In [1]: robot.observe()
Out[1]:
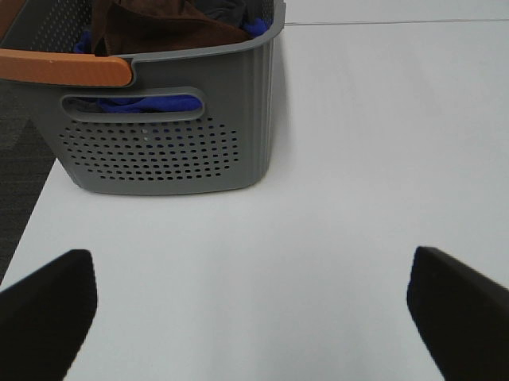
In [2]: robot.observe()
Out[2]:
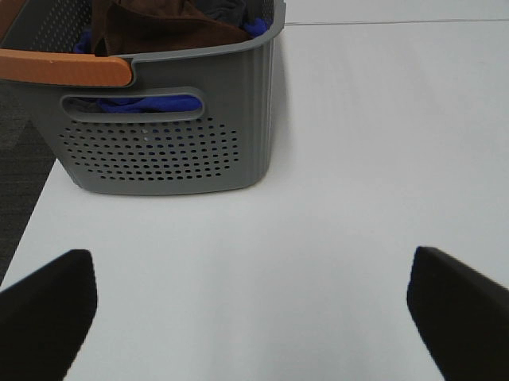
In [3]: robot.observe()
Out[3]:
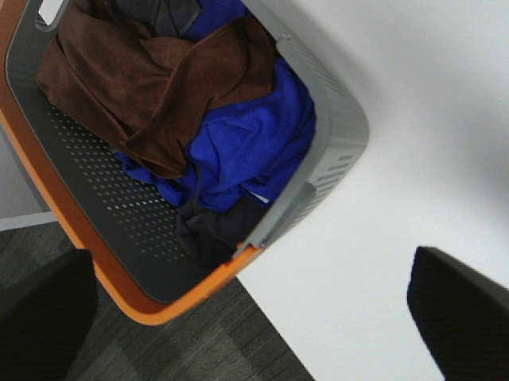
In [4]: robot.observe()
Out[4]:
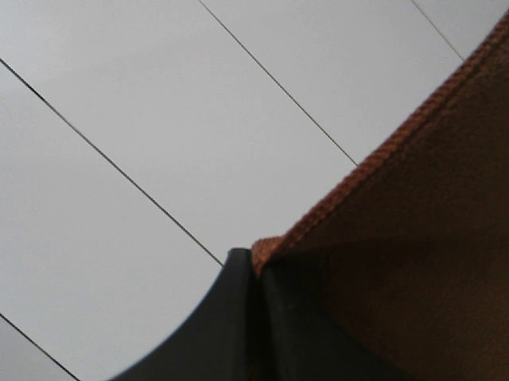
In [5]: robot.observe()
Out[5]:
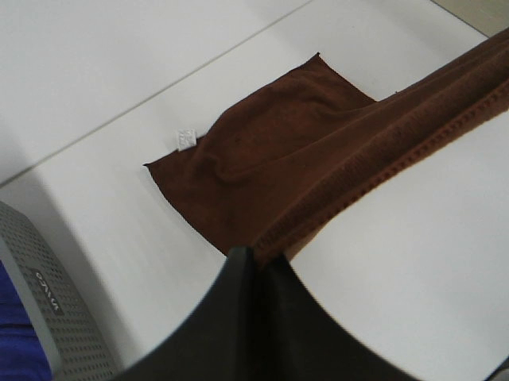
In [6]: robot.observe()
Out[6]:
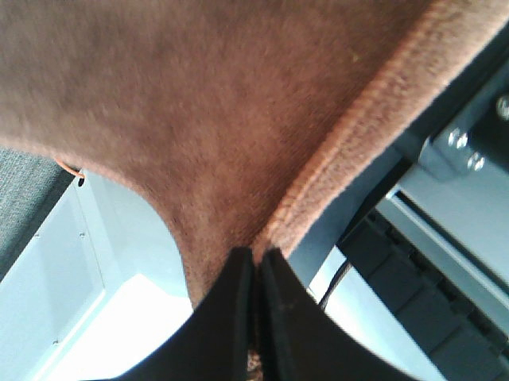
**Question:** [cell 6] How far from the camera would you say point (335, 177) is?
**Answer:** Roughly 0.112 m.

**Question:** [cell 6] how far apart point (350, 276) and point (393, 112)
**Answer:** Roughly 0.293 m.

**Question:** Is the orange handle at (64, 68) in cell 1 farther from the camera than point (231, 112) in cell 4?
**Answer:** No.

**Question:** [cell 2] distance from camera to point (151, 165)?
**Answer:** Roughly 0.408 m.

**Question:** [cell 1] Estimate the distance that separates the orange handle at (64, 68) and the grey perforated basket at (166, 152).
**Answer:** Roughly 0.121 m.

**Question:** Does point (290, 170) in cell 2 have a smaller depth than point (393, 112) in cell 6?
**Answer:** No.

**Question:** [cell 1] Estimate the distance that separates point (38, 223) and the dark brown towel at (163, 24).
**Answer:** Roughly 0.270 m.

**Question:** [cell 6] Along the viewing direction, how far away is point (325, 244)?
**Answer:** Roughly 0.310 m.

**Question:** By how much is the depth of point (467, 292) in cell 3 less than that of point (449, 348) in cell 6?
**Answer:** 0.167 m.

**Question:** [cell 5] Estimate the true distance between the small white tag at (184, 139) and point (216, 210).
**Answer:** Roughly 0.115 m.

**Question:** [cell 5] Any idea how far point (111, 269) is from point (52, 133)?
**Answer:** Roughly 0.219 m.

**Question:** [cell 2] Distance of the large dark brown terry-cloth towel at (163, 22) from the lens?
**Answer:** Roughly 0.470 m.

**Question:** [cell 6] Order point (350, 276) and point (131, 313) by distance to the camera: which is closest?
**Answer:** Point (350, 276).

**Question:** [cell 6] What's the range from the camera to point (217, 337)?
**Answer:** Roughly 0.072 m.

